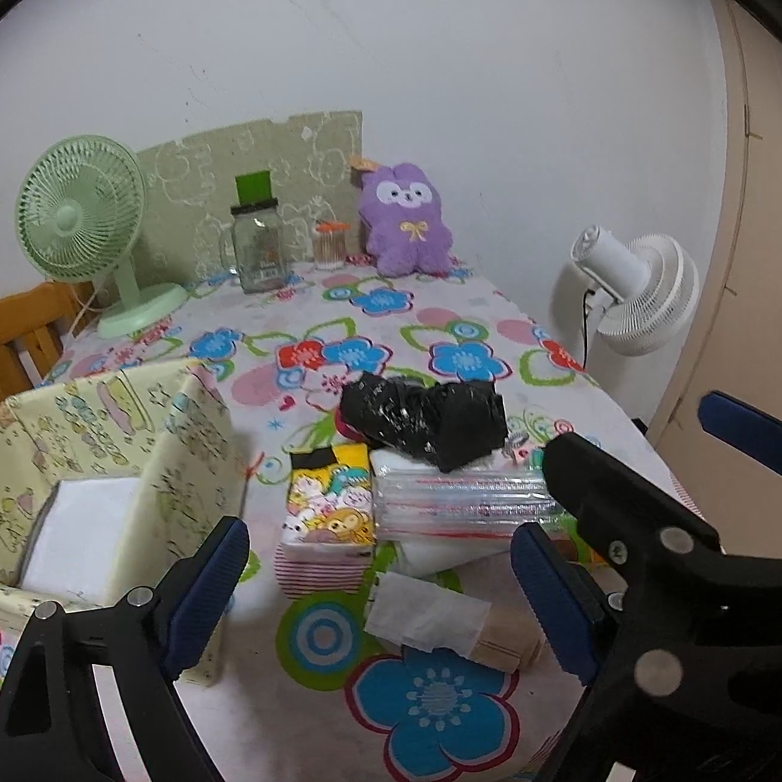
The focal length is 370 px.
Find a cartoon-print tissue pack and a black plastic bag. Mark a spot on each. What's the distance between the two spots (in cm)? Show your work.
Cartoon-print tissue pack: at (328, 522), depth ≈ 20.0 cm
Black plastic bag: at (449, 424), depth ≈ 19.9 cm
Gap across the image ≈ 8.6 cm
Depth gap = 20.0 - 19.9 = 0.1 cm
Distance = √(gap across the image² + depth gap²) = √(8.6² + 0.1²) = 8.6 cm
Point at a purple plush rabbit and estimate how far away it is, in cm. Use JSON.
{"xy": [408, 237], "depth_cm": 51.5}
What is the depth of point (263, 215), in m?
0.457
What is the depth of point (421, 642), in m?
0.154
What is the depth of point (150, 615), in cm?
6.4
